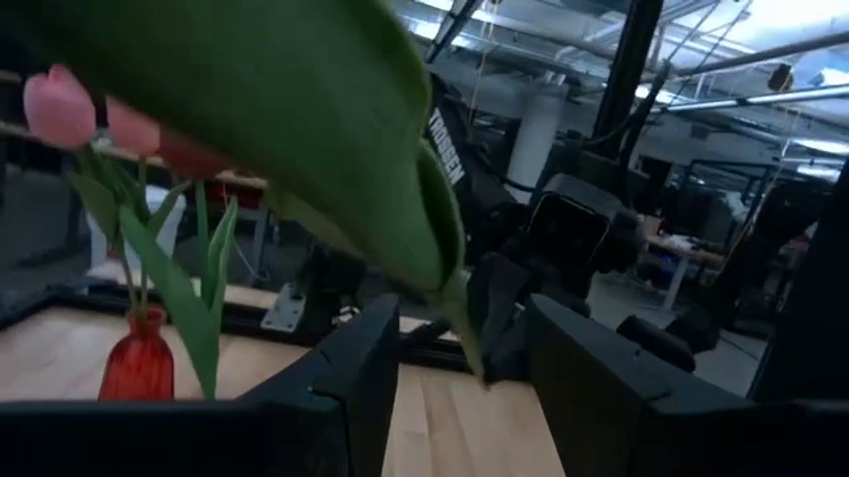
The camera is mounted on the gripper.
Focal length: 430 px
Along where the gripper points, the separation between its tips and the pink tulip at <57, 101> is 15.9 centimetres.
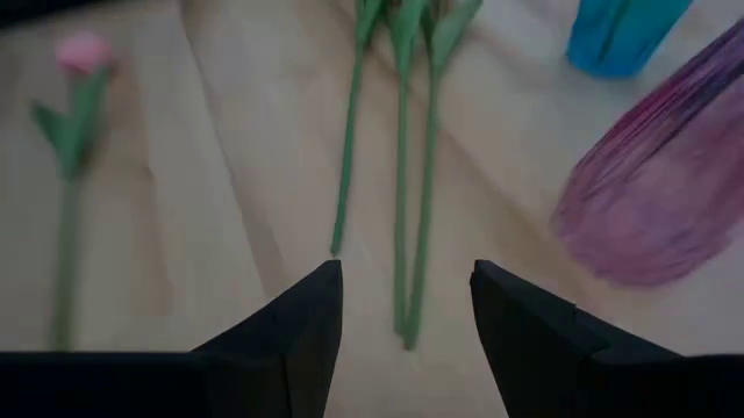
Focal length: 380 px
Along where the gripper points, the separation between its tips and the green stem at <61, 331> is 5.8 centimetres.
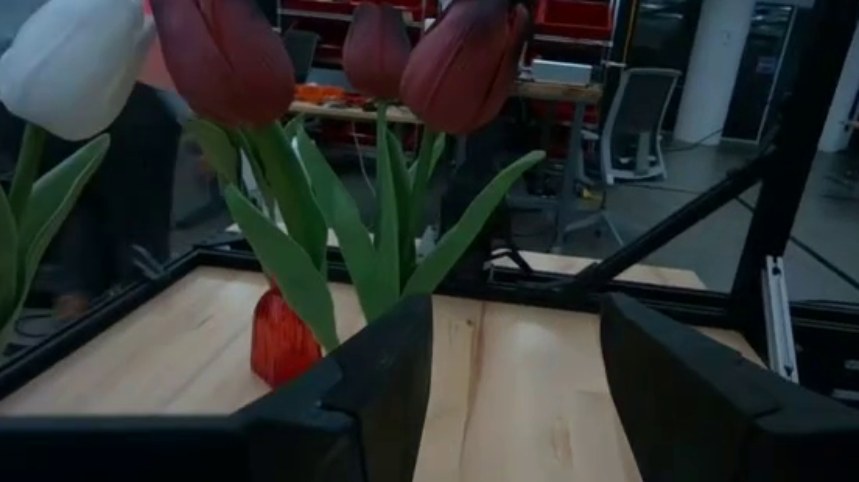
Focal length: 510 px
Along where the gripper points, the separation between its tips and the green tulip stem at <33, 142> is 5.0 centimetres.
